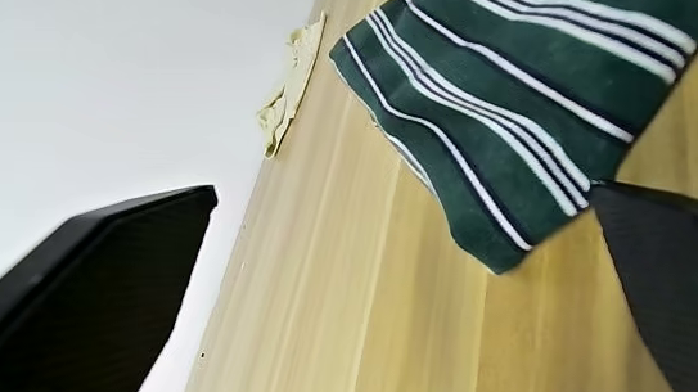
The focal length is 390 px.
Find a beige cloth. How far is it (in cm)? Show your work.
Location: (277, 115)
Opposite edges: (265, 140), (314, 22)
Span in the image = sqrt((314 - 265)**2 + (140 - 22)**2) = 128 px
Physical span ~ 20.1 cm
Depth = focal length * physical span / span in the image = 390 * 20.1 / 128 = 61.2 cm
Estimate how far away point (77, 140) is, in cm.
52.9
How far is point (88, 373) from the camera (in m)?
0.055
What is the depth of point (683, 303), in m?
0.062
